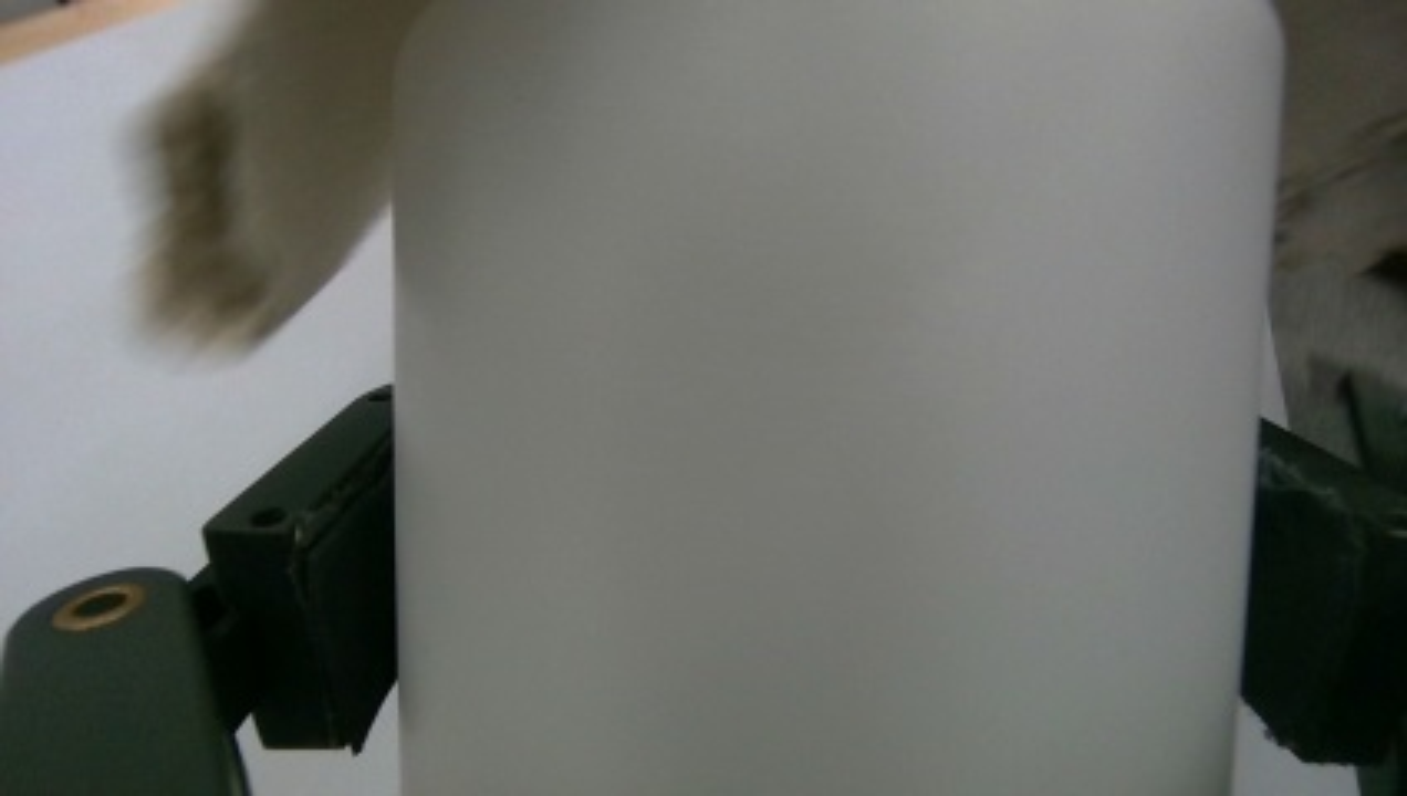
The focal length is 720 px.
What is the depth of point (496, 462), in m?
0.063
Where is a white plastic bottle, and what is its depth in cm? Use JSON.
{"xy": [831, 412], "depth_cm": 5.7}
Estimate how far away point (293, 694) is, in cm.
7.1
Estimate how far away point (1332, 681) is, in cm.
7.0
